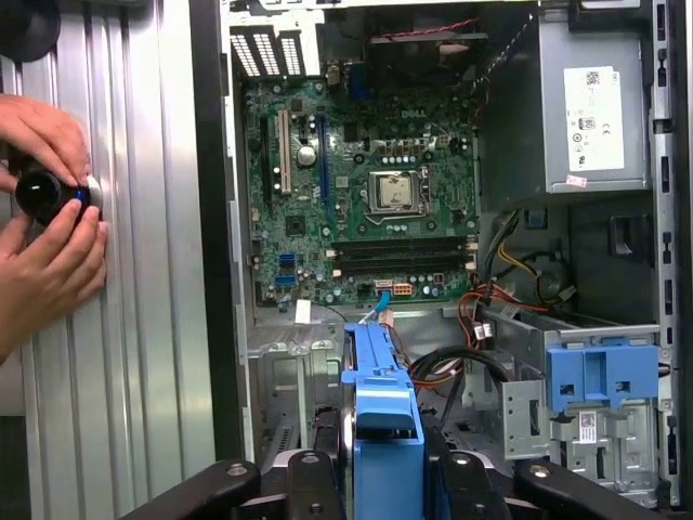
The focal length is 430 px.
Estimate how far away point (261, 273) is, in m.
0.461
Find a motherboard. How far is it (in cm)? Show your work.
Position in the image: (362, 184)
Edge pixels: (356, 67), (367, 301)
Apparent span = √((367 − 356)² + (301 − 67)²) = 234 px
Actual span ≈ 23.9 cm
Distance from the camera = focal length × actual span / apparent span = 430 × 23.9 / 234 = 43.9 cm
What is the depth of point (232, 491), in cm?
9.8
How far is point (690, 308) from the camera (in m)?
0.316
